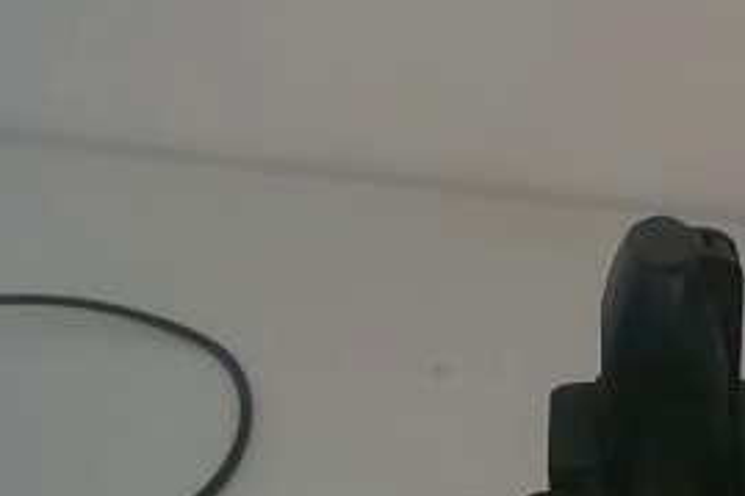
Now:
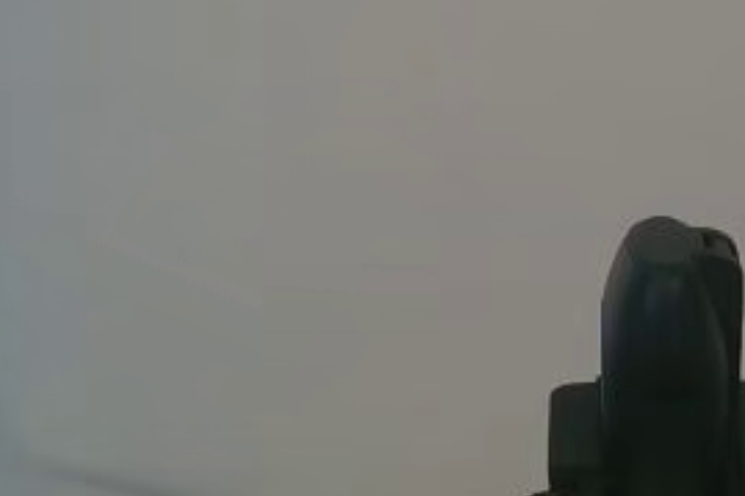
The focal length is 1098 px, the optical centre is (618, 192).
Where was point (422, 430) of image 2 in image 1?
[181, 12]
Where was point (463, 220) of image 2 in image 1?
out of view
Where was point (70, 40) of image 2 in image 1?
out of view
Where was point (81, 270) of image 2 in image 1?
out of view
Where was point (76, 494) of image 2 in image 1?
out of view
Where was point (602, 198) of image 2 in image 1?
out of view
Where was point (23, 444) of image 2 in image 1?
out of view
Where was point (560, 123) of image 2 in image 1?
out of view
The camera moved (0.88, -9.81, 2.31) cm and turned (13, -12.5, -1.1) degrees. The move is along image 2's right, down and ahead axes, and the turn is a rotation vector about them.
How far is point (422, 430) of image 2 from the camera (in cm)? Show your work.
Same point in image 1: (181, 12)
Lens distortion: small
With the camera's turn undone = (181, 12) rotated by (-13, 12.5, 1.1) degrees = (445, 261)
Disparity in y = 261 - 430 = -169 px
Pixels from centre = 261 - 192 = 69 px
Depth = (focal length * move down - pixels from centre * move ahead) / disparity = (1098 * (-9.81) - 69 * 2.31) / (-169) = (-10771.38 - 159.39) / (-169) = -10930.77 / (-169) = 64.7 cm
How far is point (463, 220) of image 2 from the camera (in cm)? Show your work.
Same point in image 1: out of view, so can't triangulate
Estimated depth ~ 59.6 cm
